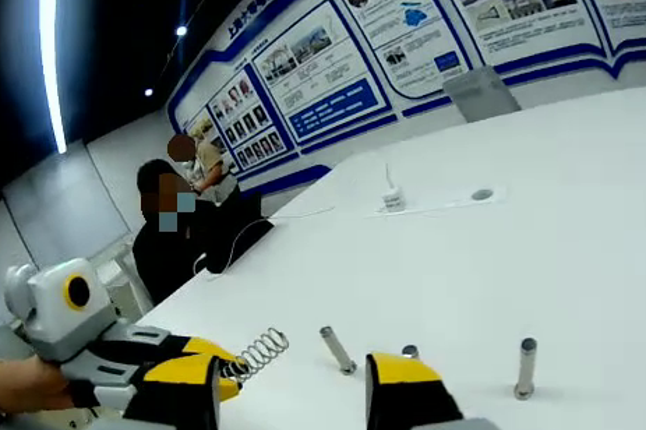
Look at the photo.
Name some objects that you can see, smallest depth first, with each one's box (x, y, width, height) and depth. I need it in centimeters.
metal pin: [320, 327, 37, 47]; 25.0 cm
gray box: [444, 66, 76, 57]; 111.6 cm

